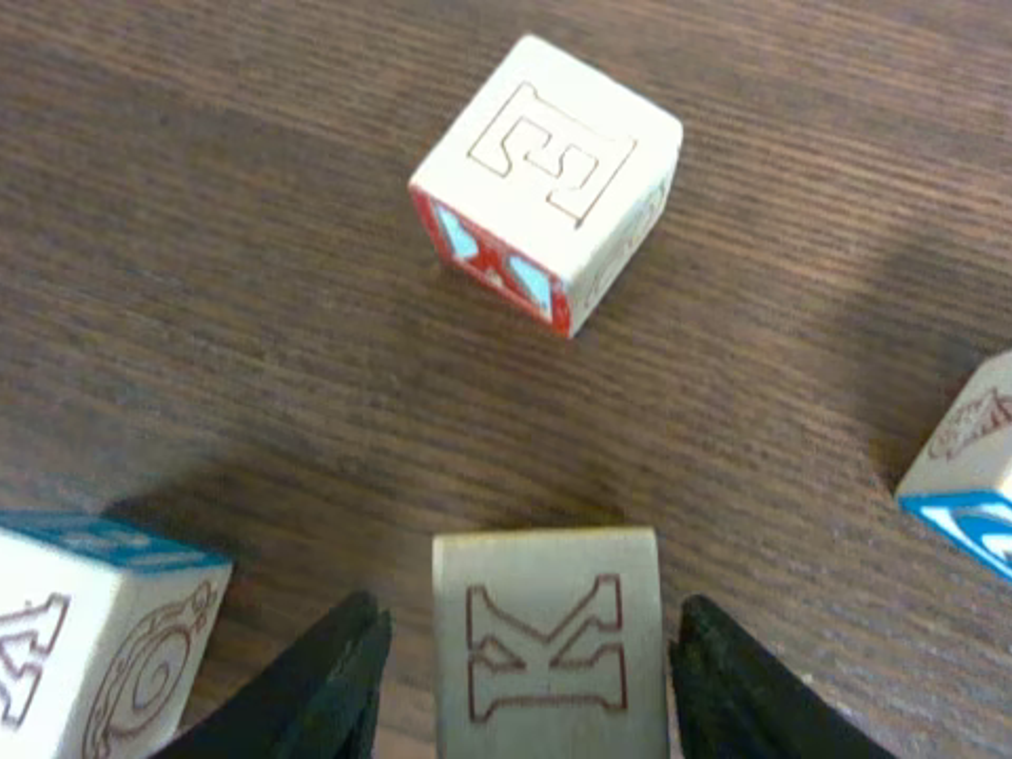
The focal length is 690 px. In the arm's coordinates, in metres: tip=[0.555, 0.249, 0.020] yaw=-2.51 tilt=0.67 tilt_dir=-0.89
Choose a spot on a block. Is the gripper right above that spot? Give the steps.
Block: at (51, 635)
Spot straight below the gripper: (523, 628)
Gap right in the image ≈ -0.064 m
Gap up in the image ≈ -0.001 m
Image right, in the arm's axes = (cos(yaw), sin(yaw)) = (cos(-2.51), sin(-2.51)) = (-0.807, -0.590)
Image up, in the arm's axes = (-sin(yaw), cos(yaw)) = (0.590, -0.807)
Move = gap right · image right + gap up · image up = -0.064 · (-0.807, -0.590) + (-0.001) · (0.590, -0.807) = (0.051, 0.039) m
New position = tip + move = (0.555, 0.249) + (0.051, 0.039) = (0.606, 0.288) m
Length of the move = √(0.051² + 0.039²) = 0.064 m
Lined up (within 0.02 m)? 0.064 ≥ 0.02, so no
